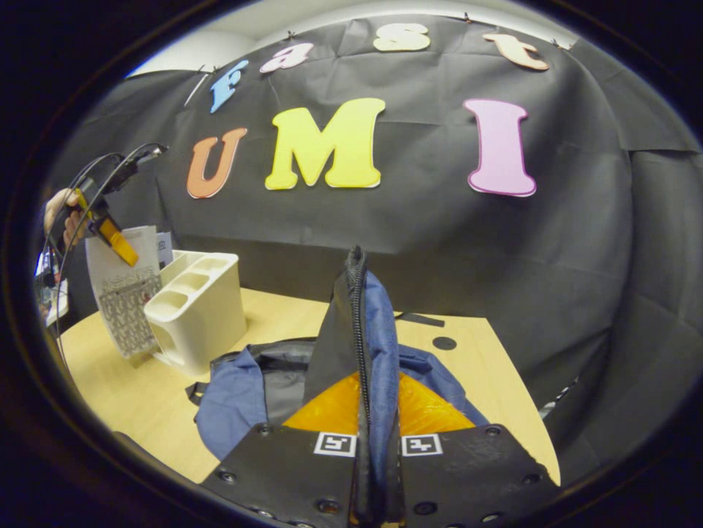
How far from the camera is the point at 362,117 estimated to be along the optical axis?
53.7cm

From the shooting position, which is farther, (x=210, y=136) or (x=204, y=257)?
(x=210, y=136)

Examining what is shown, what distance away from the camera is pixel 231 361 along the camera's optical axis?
13.57 inches

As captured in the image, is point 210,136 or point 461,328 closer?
point 461,328

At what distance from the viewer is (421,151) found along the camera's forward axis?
504 millimetres

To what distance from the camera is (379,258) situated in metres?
0.585

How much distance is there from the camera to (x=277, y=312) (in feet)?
2.009

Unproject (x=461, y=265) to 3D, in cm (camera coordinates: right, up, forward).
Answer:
(26.4, 0.0, 53.6)

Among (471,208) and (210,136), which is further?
(210,136)

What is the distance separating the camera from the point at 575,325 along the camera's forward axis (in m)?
0.427

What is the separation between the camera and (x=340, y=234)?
608mm

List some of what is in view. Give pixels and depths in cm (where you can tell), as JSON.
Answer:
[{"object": "book", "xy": [124, 293]}, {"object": "organiser", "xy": [200, 312], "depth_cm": 34.0}]

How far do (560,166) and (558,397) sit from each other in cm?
83.6

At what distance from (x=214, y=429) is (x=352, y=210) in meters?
0.581

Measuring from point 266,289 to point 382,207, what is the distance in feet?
1.500

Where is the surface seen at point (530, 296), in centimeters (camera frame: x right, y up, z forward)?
(45.6, -8.3, 48.7)

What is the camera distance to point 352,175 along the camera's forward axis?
579 millimetres

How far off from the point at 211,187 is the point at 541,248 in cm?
105.4
